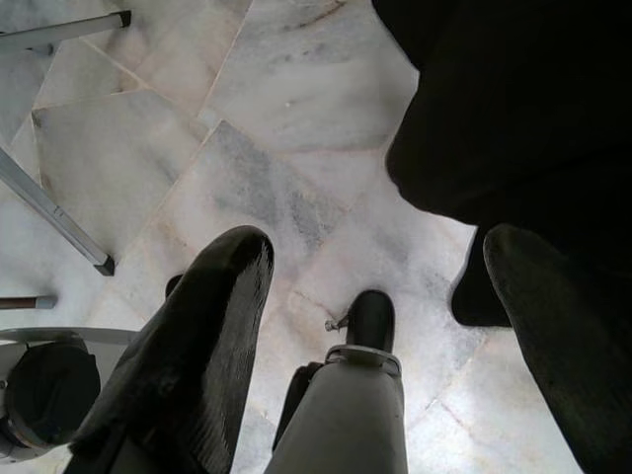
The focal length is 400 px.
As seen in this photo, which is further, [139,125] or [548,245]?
[139,125]

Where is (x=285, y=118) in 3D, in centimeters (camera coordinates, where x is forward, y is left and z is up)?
(65.1, 5.2, 18.9)

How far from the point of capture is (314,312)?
2.095 feet

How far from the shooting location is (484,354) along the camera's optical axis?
589mm

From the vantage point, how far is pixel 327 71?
0.640 m

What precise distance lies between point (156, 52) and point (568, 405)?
0.785 metres

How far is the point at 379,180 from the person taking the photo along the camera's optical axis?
0.623 meters

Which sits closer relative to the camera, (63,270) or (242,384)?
(242,384)

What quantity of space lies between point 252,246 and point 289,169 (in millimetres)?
575

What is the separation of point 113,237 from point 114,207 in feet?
0.172

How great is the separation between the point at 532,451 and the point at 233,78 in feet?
2.428

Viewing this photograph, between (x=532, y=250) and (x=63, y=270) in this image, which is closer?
(x=532, y=250)

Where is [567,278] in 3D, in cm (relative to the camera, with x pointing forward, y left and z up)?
(7.3, -4.6, -0.8)

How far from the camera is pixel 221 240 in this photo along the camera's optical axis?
0.086 meters

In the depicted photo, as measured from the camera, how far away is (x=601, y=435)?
2.55 inches

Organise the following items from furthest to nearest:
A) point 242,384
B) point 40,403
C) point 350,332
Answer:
point 350,332, point 40,403, point 242,384

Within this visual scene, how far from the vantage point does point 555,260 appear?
0.077m

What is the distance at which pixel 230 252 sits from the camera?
3.07 inches

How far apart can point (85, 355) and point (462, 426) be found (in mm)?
520

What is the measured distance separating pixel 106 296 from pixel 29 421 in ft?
1.443

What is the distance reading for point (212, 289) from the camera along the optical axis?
0.219 ft

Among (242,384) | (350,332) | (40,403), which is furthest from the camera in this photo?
(350,332)

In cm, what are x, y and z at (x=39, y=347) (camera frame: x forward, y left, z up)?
(32.4, 22.8, -9.2)
